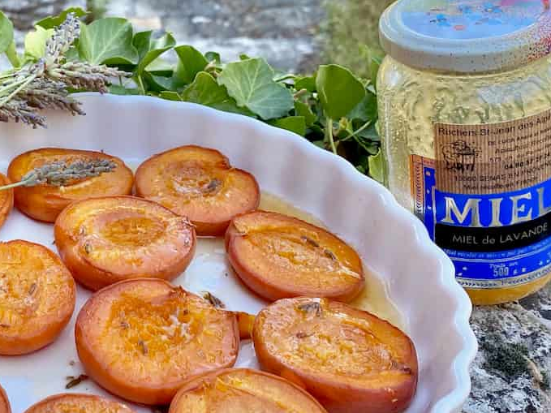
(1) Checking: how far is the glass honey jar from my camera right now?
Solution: 522 mm
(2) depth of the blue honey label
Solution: 532 mm
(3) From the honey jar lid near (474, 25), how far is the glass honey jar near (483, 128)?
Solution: 40 mm
